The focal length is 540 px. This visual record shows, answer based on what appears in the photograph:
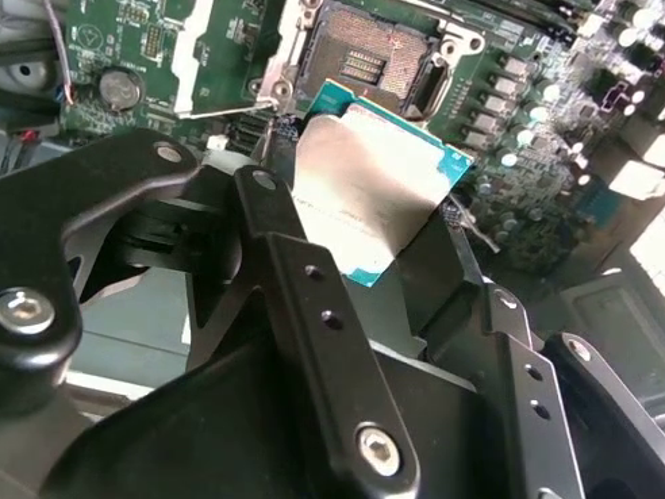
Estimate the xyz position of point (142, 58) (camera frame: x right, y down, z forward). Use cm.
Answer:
(-9.5, -9.5, 25.9)

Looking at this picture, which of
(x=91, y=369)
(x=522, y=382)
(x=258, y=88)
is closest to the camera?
(x=522, y=382)

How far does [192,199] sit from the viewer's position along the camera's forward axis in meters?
0.104

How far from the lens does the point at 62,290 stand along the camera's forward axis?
6.6cm

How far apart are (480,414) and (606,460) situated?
1.20 inches

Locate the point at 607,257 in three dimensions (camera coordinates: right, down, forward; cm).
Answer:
(15.3, 0.4, 30.1)

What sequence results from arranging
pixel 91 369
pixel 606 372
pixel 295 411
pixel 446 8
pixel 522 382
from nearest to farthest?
1. pixel 295 411
2. pixel 522 382
3. pixel 606 372
4. pixel 91 369
5. pixel 446 8

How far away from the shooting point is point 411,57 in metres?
0.257

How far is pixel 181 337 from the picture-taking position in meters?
0.216

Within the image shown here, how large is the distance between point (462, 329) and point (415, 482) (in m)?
0.061

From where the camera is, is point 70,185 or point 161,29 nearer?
point 70,185

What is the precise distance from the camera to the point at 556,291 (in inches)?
11.77

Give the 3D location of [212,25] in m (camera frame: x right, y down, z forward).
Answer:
(-0.058, -0.108, 0.250)

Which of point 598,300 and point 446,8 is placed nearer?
point 446,8

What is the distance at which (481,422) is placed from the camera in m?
0.089

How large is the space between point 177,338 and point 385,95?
0.155 m

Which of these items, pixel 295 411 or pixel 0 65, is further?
pixel 0 65

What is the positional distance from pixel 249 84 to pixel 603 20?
174mm

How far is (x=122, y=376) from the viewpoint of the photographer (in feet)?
0.620

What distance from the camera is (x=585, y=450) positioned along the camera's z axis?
10.6 centimetres

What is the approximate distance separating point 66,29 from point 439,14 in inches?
7.09

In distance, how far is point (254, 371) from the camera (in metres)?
0.074

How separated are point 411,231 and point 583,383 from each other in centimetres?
6.2
